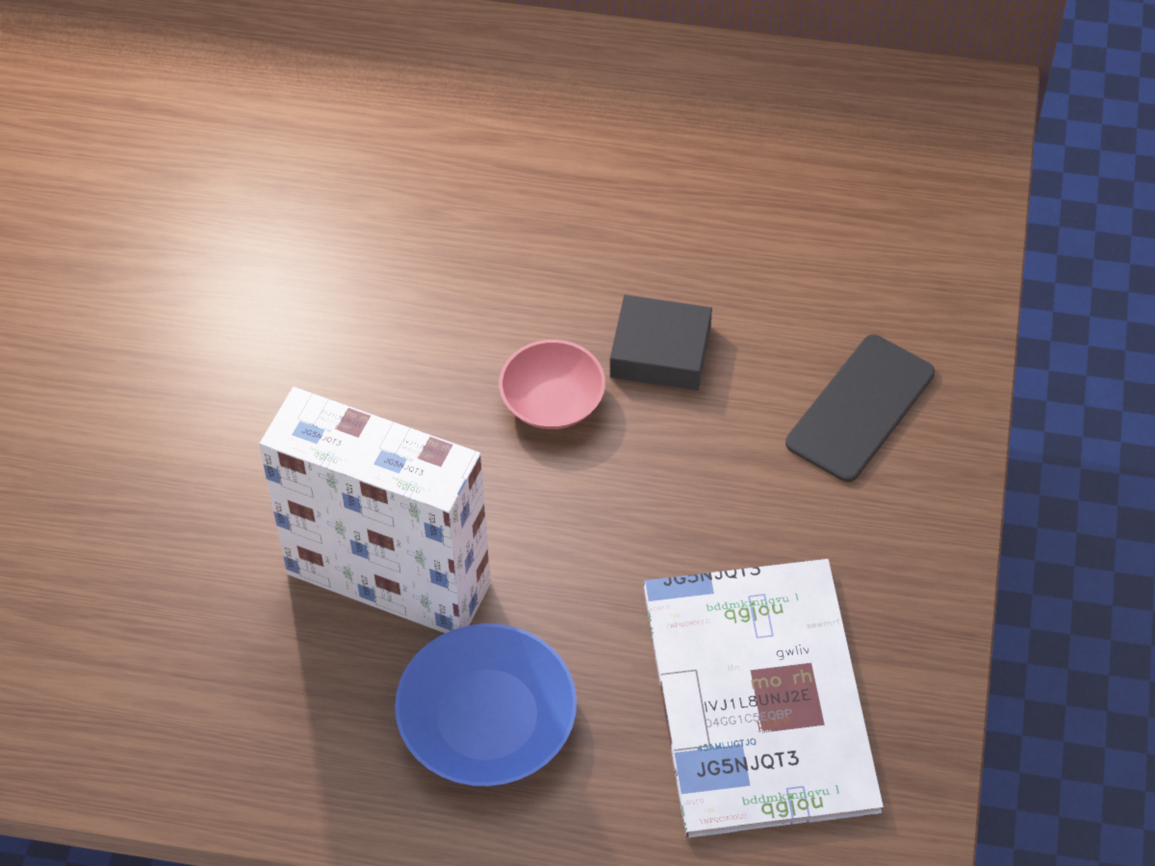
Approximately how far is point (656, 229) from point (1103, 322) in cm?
98.8

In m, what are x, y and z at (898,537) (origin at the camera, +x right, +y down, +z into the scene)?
(0.274, 0.089, 2.019)

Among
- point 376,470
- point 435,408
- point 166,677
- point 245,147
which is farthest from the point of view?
point 245,147

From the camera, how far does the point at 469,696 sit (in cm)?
193.3

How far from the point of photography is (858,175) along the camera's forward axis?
2.241 metres

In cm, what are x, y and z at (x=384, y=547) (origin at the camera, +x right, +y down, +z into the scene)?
(-15.4, 9.1, 188.9)

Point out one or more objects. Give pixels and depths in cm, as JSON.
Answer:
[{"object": "box", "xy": [378, 511], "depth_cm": 184.5}, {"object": "phone", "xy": [859, 408], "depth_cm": 208.3}]

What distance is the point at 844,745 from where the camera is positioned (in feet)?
6.224

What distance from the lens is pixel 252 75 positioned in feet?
7.606

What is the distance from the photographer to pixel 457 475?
5.966ft

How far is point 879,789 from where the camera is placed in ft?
6.152

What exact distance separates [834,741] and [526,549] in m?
0.313

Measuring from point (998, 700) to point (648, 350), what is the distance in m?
0.830

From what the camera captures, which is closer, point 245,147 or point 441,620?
point 441,620

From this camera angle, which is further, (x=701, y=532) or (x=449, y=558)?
(x=701, y=532)

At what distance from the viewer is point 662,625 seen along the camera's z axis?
195.9 cm

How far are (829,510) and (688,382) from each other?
174 mm

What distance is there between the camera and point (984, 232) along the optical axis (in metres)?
2.202
